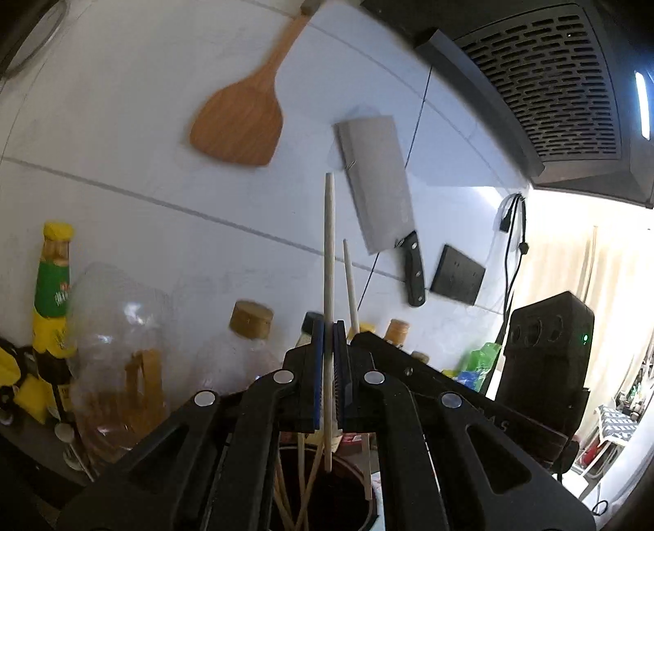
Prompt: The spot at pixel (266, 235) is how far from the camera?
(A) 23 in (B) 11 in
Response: B

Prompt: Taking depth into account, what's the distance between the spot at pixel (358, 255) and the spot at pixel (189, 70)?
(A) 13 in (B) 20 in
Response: A

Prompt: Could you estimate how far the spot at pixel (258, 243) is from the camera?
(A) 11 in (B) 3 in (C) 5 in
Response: A

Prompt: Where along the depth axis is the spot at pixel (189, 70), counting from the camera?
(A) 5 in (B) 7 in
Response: B

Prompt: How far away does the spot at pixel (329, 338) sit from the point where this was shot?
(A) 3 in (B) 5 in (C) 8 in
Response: B

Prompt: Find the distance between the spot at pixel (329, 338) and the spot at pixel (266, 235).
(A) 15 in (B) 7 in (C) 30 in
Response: B

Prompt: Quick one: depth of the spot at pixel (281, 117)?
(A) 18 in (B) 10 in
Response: B

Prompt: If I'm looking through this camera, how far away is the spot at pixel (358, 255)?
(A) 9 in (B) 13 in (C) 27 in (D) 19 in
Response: B

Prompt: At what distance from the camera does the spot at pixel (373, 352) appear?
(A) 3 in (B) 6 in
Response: B

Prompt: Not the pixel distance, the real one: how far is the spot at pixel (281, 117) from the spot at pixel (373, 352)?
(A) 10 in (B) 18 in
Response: A

